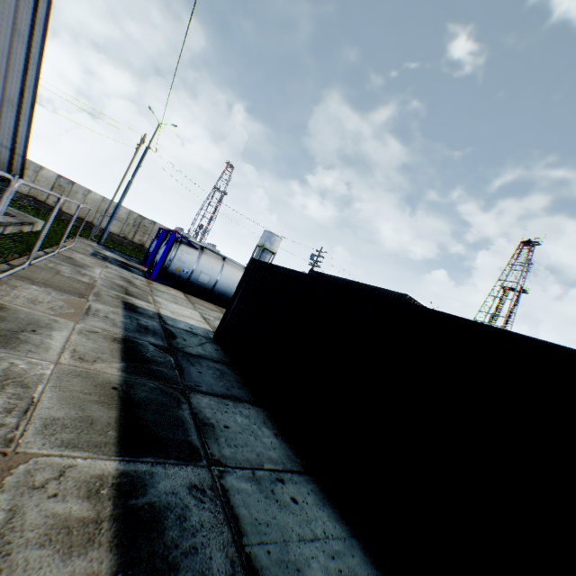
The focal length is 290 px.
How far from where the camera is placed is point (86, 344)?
515 centimetres

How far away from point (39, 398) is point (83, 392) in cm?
50

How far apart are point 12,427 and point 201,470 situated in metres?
1.93

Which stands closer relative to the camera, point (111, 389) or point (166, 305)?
point (111, 389)

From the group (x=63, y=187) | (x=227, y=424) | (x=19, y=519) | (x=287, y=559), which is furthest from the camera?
(x=63, y=187)

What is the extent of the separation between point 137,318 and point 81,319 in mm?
1866

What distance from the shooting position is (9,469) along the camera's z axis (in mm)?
2398

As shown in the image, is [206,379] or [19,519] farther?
[206,379]

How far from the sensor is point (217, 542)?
8.59 feet

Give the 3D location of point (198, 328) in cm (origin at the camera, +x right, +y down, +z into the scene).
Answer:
(-314, 140, 1009)

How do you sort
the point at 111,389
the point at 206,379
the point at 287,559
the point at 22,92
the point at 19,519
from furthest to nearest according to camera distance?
the point at 22,92
the point at 206,379
the point at 111,389
the point at 287,559
the point at 19,519

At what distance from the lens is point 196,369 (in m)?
6.36

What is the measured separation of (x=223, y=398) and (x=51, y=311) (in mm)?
3896

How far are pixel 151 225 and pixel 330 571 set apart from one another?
105 ft

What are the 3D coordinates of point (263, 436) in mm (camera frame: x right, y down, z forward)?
(-418, 2498, 4859)

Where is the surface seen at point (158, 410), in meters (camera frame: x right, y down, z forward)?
(-1.88, 1.78, 4.18)

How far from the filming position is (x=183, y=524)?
2.63 meters

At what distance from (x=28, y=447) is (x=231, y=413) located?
115 inches

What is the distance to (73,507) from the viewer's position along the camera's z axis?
2.34 metres

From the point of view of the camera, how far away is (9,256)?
27.3ft

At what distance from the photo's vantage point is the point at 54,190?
25.7 meters

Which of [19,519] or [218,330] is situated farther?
[218,330]

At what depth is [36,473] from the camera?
247 cm
